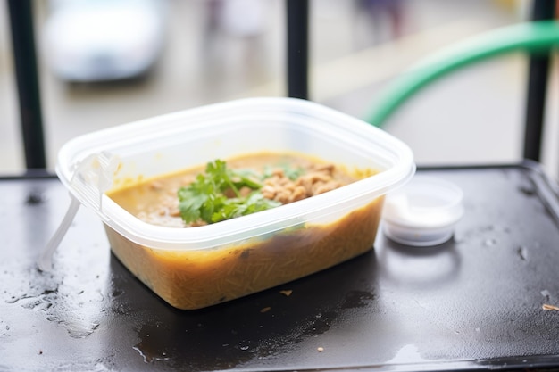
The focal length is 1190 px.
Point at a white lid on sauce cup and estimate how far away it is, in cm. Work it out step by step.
Pixel: (422, 211)
Endpoints: (383, 229), (463, 194)
Apparent size = √((463 - 383)² + (229 - 194)²) = 87 px
Actual size ≈ 4.6 cm
Distance from the camera = focal length × actual size / apparent size = 1190 × 4.6 / 87 = 62.9 cm
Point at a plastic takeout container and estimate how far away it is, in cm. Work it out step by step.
Pixel: (252, 235)
Endpoints: (72, 197), (412, 173)
Apparent size = √((412 - 72)² + (197 - 173)²) = 341 px
Actual size ≈ 16.8 cm
Distance from the camera = focal length × actual size / apparent size = 1190 × 16.8 / 341 = 58.6 cm
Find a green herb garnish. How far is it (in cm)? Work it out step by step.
Pixel: (216, 198)
Endpoints: (179, 199), (279, 202)
Apparent size = √((279 - 179)² + (202 - 199)²) = 100 px
Actual size ≈ 4.9 cm
Distance from the camera = focal length × actual size / apparent size = 1190 × 4.9 / 100 = 58.3 cm
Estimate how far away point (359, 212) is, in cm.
59.2
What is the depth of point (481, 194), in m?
0.68
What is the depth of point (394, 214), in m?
0.62
